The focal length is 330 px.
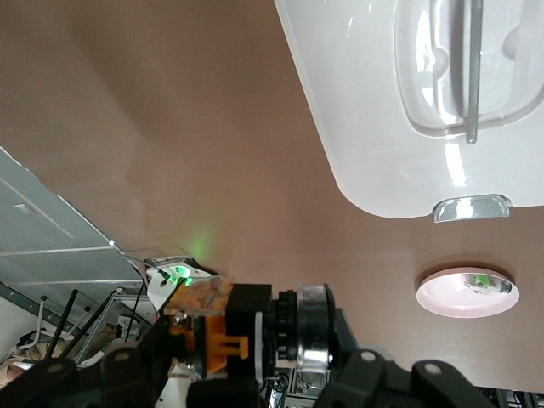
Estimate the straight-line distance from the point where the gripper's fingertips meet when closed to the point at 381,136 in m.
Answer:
0.19

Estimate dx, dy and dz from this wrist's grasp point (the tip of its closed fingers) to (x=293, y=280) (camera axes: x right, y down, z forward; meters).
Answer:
(0.055, 0.111, 0.622)

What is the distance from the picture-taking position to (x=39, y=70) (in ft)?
1.59

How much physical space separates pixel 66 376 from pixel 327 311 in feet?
0.29

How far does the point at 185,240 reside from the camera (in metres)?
0.75

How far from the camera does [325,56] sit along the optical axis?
237 mm

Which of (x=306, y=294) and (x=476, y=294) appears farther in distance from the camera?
(x=476, y=294)

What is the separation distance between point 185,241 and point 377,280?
43.8 centimetres

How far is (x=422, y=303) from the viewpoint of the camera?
72.2 cm

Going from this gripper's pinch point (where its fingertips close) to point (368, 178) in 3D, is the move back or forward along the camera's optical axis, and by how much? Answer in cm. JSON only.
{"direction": "forward", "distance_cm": 14.8}

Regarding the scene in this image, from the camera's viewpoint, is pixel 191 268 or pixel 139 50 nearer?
pixel 139 50

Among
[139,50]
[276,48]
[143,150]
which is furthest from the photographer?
[143,150]

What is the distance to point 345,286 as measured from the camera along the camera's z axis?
2.497ft

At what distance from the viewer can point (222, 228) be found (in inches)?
26.95

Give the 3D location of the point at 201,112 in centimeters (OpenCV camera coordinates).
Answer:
(-10.8, -13.9, 48.1)

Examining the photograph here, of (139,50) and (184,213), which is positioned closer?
(139,50)

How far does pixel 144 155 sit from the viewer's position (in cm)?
57.3

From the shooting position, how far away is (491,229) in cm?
53.8

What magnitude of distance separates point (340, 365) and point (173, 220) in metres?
0.63

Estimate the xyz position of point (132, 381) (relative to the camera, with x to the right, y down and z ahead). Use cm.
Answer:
(-4.1, 5.0, 9.4)

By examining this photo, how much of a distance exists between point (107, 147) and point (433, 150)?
1.722 feet

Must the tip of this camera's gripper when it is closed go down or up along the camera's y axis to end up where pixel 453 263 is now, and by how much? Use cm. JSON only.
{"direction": "down", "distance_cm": 4.3}

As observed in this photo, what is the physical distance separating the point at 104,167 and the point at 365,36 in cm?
55.2

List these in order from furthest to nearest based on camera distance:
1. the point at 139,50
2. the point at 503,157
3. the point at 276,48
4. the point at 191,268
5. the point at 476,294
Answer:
the point at 191,268
the point at 476,294
the point at 139,50
the point at 276,48
the point at 503,157

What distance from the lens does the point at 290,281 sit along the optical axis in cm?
79.7

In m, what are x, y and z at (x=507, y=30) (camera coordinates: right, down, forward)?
(0.146, -0.111, 0.205)

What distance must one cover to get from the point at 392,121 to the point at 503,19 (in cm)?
9.1
